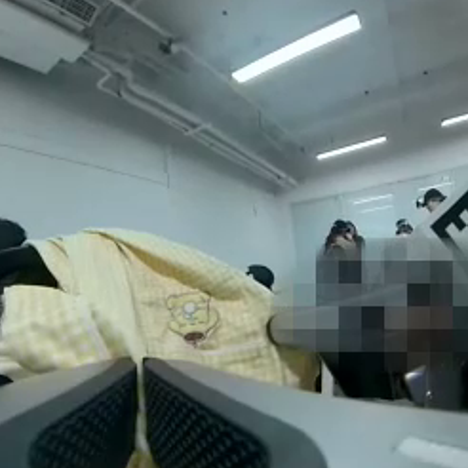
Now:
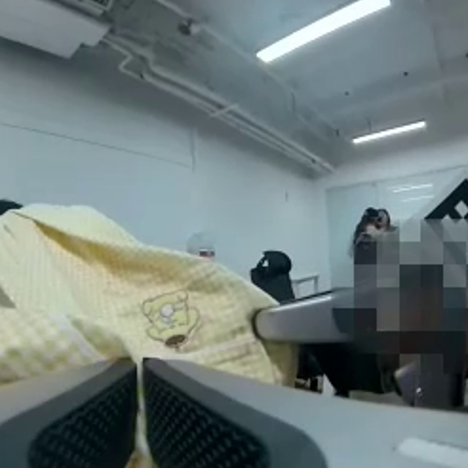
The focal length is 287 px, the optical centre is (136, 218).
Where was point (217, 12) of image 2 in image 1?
[194, 33]
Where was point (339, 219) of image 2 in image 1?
[304, 232]
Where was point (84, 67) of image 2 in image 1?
[60, 83]
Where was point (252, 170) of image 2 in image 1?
[222, 187]
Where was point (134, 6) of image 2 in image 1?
[113, 24]
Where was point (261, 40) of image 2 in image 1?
[235, 62]
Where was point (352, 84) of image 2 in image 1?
[316, 103]
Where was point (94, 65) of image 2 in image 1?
[70, 81]
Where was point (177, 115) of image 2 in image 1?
[151, 133]
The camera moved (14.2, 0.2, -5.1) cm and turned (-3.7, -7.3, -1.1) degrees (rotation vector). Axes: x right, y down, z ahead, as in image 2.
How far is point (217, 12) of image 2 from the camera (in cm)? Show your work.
Same point in image 1: (194, 33)
Lens distortion: too large to triangulate
Depth by eye ≈ 266.5 cm
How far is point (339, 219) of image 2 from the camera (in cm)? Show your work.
Same point in image 1: (304, 232)
Lens distortion: too large to triangulate
Depth by eye ≈ 509.2 cm
